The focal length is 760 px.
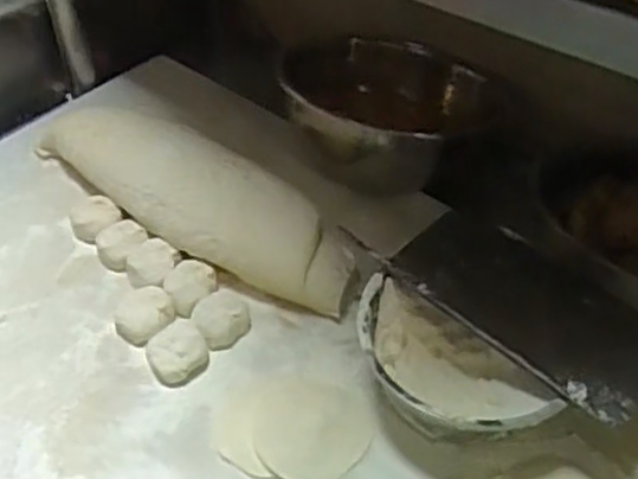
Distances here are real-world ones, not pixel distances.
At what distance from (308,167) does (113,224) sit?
0.724 ft

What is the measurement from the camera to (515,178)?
0.850 meters

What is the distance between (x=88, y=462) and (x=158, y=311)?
14.5cm

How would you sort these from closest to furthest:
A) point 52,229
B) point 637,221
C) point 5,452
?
point 5,452
point 637,221
point 52,229

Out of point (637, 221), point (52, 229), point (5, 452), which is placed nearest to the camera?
point (5, 452)

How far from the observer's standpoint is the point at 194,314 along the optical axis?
72.1 centimetres

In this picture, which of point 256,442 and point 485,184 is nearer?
point 256,442

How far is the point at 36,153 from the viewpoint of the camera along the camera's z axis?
883mm

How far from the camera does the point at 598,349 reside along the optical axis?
637 millimetres

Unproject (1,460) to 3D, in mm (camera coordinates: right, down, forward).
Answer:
(-255, 177, 631)

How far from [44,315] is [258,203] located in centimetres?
23.4

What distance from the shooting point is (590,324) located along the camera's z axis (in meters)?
0.656

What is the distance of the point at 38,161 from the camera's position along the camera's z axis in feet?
2.864

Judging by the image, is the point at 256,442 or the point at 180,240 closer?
the point at 256,442

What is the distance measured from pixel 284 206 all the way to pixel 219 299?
0.109m

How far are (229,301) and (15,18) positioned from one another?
0.449 meters

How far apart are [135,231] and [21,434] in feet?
0.743

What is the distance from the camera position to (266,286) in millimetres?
750

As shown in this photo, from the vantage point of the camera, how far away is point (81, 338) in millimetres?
729

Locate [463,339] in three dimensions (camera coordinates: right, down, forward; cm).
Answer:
(13.1, 9.0, 68.9)

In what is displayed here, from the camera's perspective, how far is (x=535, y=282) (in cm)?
68.5

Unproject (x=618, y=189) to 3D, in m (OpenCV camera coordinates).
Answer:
(0.309, -0.052, 0.774)

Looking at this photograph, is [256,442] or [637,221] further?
[637,221]
